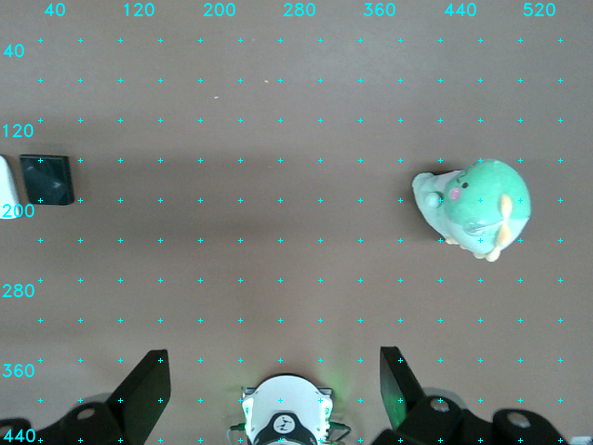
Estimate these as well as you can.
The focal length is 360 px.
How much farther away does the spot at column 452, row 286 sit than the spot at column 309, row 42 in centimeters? About 13 cm
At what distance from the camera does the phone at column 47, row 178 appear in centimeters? About 59 cm
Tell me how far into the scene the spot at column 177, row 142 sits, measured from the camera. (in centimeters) About 59 cm
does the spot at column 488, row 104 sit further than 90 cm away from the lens No
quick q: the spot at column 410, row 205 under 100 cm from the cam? Yes
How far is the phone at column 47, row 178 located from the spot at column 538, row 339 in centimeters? About 96 cm
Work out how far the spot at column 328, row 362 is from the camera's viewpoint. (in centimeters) About 73 cm
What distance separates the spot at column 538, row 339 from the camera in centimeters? About 71 cm
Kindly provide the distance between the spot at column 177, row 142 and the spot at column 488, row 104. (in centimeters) About 50 cm
